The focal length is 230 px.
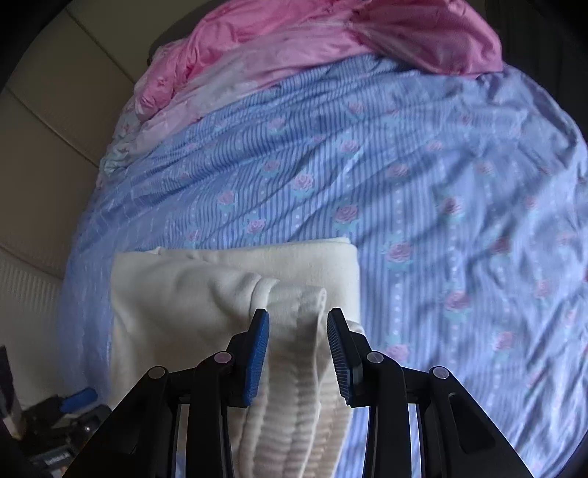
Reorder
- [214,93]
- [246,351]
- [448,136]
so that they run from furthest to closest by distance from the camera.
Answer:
1. [214,93]
2. [448,136]
3. [246,351]

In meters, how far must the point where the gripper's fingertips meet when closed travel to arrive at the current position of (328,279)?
0.05

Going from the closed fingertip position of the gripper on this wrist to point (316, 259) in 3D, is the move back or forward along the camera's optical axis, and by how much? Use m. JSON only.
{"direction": "forward", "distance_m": 0.044}

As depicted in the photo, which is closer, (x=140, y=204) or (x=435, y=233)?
(x=435, y=233)

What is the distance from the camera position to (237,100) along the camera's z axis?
324 mm

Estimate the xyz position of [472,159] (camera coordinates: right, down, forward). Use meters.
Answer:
(0.185, -0.098, 0.171)

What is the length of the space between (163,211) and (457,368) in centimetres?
40.8

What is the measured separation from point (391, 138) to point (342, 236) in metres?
0.13

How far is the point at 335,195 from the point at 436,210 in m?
0.10

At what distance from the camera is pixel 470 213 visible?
0.518 feet

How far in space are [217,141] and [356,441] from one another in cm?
38.3

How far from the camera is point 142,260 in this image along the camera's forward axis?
8.10 inches

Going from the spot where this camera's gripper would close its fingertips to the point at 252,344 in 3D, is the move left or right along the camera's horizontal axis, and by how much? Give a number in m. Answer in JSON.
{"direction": "left", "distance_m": 0.019}

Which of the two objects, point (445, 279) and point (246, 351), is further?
point (445, 279)

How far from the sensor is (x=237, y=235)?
0.797 feet

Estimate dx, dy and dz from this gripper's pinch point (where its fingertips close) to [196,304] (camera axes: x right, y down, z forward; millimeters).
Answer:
(-80, 4, 33)

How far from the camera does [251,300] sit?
0.14m

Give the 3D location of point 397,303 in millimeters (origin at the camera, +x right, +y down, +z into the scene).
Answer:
(78, 40, 162)

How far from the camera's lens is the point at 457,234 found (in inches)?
6.25

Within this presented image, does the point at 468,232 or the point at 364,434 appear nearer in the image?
the point at 364,434

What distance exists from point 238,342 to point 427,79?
37.4 cm

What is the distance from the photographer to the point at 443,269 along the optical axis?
0.16 metres

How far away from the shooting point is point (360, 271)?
0.602 ft

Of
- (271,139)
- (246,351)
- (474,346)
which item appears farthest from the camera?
(271,139)

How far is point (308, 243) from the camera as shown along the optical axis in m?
0.18

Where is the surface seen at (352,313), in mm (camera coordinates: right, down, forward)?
(41, 44, 159)

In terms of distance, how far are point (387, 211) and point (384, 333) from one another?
105 mm
